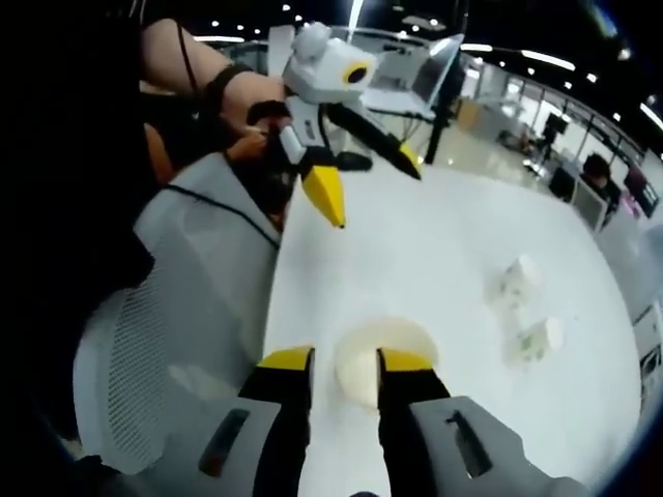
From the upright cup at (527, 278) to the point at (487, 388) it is 6.1 inches.
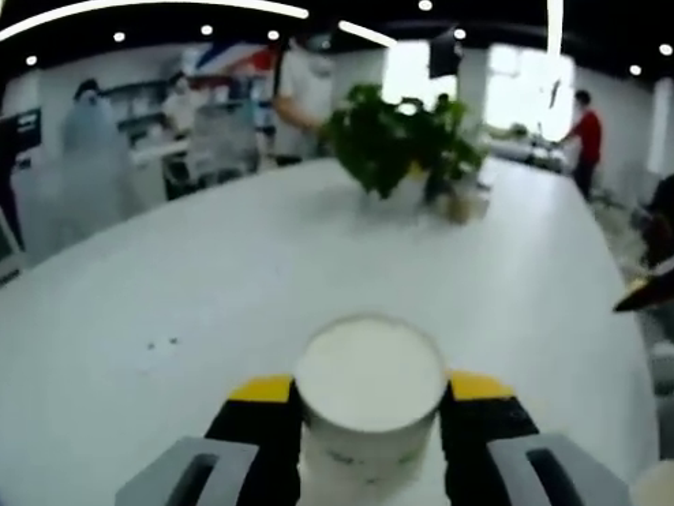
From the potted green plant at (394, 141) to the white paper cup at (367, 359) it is 20.4 inches.
